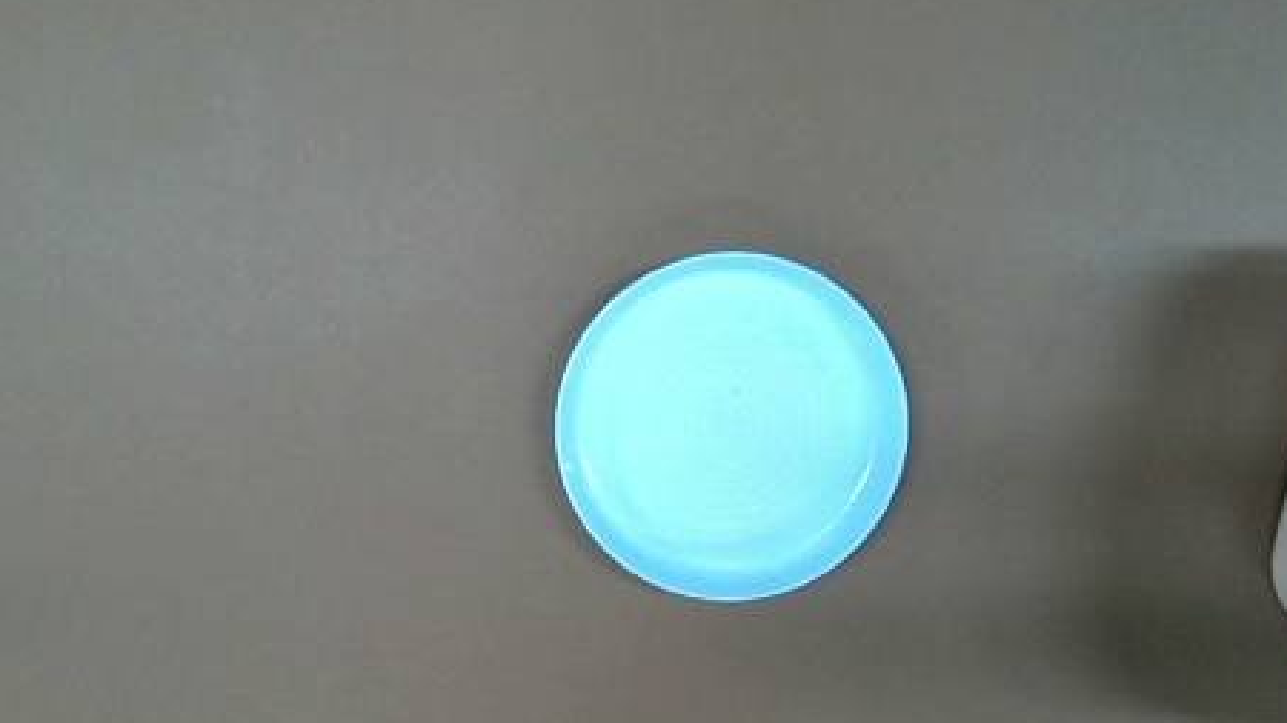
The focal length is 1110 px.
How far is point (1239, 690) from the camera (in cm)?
60.7
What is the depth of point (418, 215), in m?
0.60
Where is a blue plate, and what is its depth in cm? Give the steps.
Location: (733, 398)
Edges: (556, 425), (908, 425)
Span in the image = 908 - 556 = 352 px
Actual span ≈ 18.6 cm
Distance = focal length × actual span / span in the image = 1110 × 18.6 / 352 = 58.7 cm
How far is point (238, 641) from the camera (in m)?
0.65
